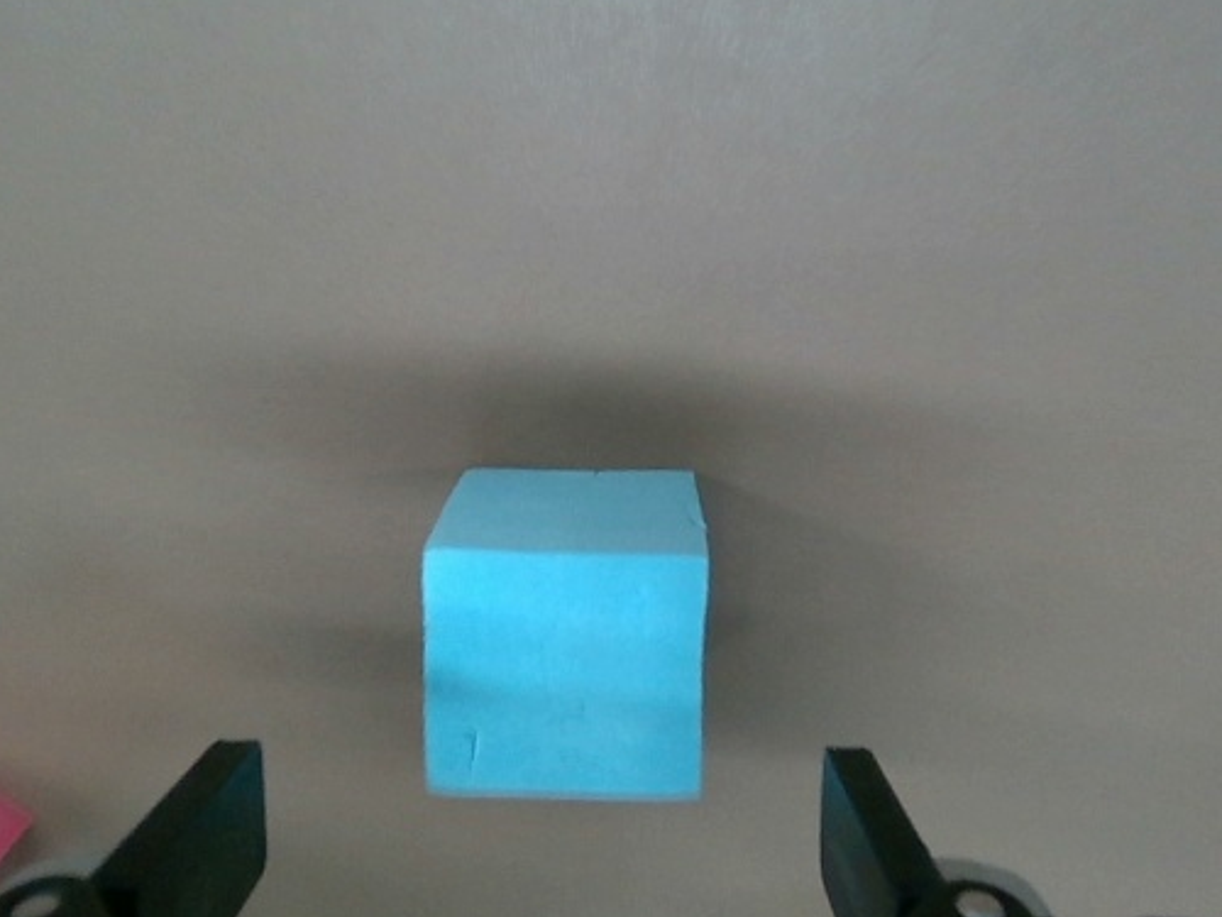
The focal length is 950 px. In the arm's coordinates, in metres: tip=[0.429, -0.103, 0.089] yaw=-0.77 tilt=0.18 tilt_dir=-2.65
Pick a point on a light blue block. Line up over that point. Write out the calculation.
Light blue block: pixel (563, 575)
Spot straight below the gripper: (568, 648)
Gap right in the picture ≈ -0.001 m
Gap up in the picture ≈ 0.017 m
Picture right, in the arm's axes = (cos(yaw), sin(yaw)) = (cos(-0.77), sin(-0.77)) = (0.718, -0.696)
Picture up, in the arm's axes = (-sin(yaw), cos(yaw)) = (0.696, 0.718)
Move = gap right × picture right + gap up × picture up = -0.001 × (0.718, -0.696) + 0.017 × (0.696, 0.718) = (0.011, 0.013) m
Goal = tip + move = (0.429, -0.103) + (0.011, 0.013) = (0.440, -0.090) m
Length of the move = √(0.011² + 0.013²) = 0.017 m
Lined up before the move (within 0.02 m)? 0.017 < 0.02, so yes
